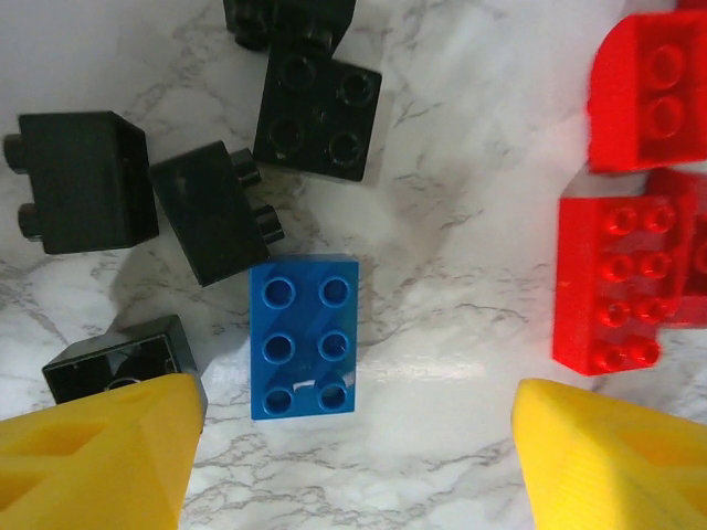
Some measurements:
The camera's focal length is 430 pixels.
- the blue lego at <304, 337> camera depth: 12.5 cm
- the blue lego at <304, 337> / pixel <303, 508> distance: 7.5 cm
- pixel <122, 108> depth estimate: 12.4 cm
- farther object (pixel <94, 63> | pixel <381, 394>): Pixel <381, 394>
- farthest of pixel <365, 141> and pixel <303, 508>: Pixel <303, 508>
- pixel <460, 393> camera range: 16.4 cm
